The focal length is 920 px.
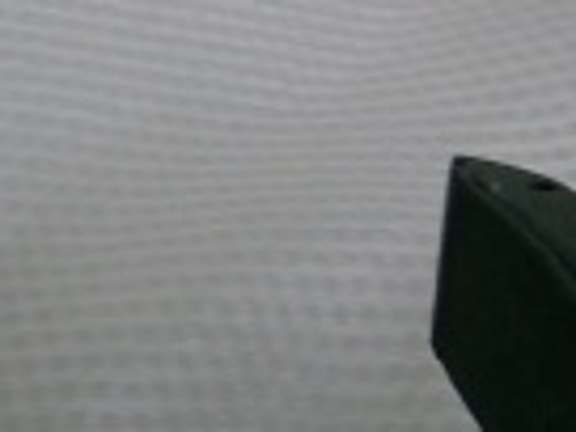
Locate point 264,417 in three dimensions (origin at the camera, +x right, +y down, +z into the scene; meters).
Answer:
(-0.005, 0.032, 0.149)

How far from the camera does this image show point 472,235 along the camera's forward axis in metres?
0.098

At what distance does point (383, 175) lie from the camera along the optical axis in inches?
7.04

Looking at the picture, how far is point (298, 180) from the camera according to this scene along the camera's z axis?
172 millimetres

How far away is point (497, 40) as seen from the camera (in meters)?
0.204

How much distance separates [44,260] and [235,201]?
37 mm

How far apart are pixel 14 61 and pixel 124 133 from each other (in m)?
0.024

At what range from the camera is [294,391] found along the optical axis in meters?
0.153

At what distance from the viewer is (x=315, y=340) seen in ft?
0.514

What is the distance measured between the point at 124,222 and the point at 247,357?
3.1 centimetres

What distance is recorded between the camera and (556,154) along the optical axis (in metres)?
0.196

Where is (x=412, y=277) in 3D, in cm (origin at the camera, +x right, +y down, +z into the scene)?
(2.0, 1.0, 16.6)

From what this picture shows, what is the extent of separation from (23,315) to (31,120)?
1.54 inches

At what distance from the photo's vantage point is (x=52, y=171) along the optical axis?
0.155 m

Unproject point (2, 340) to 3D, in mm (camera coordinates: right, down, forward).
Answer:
(-42, 18, 130)

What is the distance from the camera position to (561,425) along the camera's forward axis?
0.270ft
